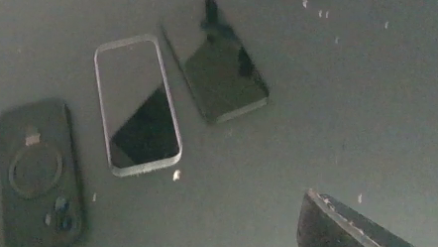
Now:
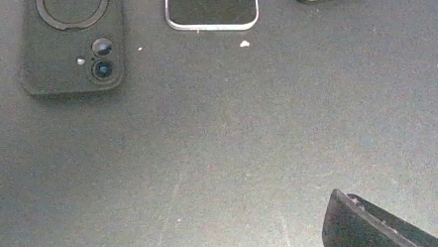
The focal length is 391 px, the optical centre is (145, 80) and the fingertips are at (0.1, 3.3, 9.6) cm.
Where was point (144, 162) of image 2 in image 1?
out of view
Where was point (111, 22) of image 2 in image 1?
[67, 181]
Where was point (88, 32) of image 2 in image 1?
[50, 194]
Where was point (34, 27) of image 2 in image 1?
[8, 200]
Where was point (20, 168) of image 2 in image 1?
out of view
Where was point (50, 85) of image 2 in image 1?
out of view
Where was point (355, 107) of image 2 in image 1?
[275, 210]
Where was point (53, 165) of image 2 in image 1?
out of view
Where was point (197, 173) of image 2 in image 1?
out of view
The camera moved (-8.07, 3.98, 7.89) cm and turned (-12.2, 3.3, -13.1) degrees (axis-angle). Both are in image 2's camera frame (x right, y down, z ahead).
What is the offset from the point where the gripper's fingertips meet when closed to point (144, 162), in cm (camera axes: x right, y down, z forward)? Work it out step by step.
Same point in image 1: out of view, so can't triangulate
Depth ≈ 27.0 cm
Right of the camera = (x − centre x) × depth ÷ focal length = (144 − 145) × 27.0 ÷ 391 = -0.1 cm
Down from the camera = (y − centre y) × depth ÷ focal length = (162 − 80) × 27.0 ÷ 391 = 5.7 cm
Offset = (right, down, depth) − fingertips = (-0.1, 5.7, 27.0) − (0.1, 3.3, 9.6) = (-0.2, 2.4, 17.4) cm
Between the fingers? no
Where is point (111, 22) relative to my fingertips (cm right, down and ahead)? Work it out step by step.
Same point in image 1: (67, 181)
Lens distortion: small
Corrected for the turn = (67, 181) rotated by (12.2, -3.3, 13.1) degrees = (34, 75)
Shift in x = 34 − 111 = -77 px
Pixels from centre = 34 − 145 = -111 px
Depth = (focal length × move right − pixels from centre × move ahead) ÷ shift = (391 × (-8.07) − (-111) × 7.89) ÷ (-77) = (-3155.37 − (-875.79)) ÷ (-77) = -2279.58 ÷ (-77) = 29.6 cm
Right of the camera = (x − centre x) × depth ÷ focal length = (111 − 145) × 29.6 ÷ 391 = -2.6 cm
Down from the camera = (y − centre y) × depth ÷ focal length = (22 − 80) × 29.6 ÷ 391 = -4.4 cm
Offset = (right, down, depth) − fingertips = (-2.6, -4.4, 29.6) − (0.1, 3.3, 9.6) = (-2.7, -7.7, 20.0) cm
Between the fingers? no
